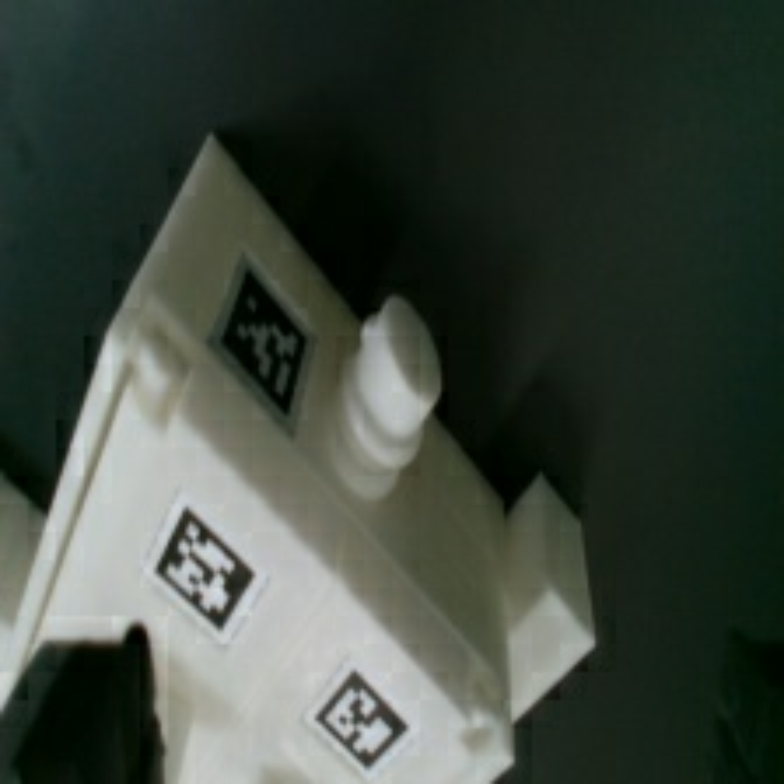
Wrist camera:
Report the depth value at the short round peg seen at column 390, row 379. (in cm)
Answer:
14.0
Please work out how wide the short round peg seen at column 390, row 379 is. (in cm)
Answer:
2.4
